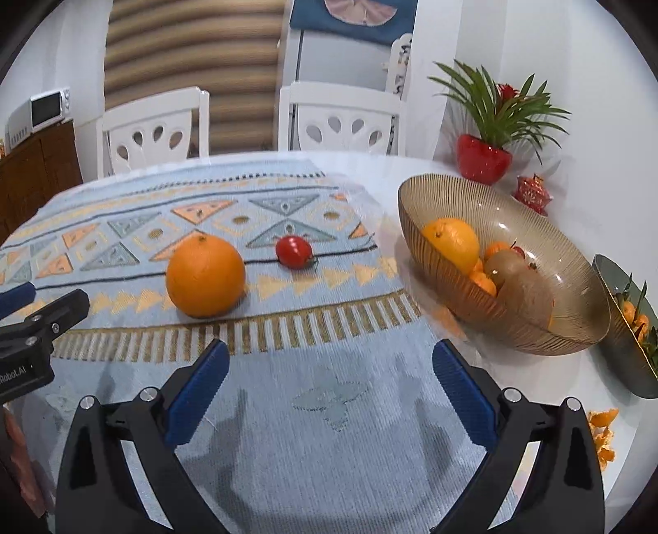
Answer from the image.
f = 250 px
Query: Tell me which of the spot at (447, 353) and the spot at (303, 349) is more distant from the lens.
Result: spot at (303, 349)
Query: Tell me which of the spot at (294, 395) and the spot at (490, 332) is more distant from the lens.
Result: spot at (490, 332)
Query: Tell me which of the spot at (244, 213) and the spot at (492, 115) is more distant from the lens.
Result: spot at (492, 115)
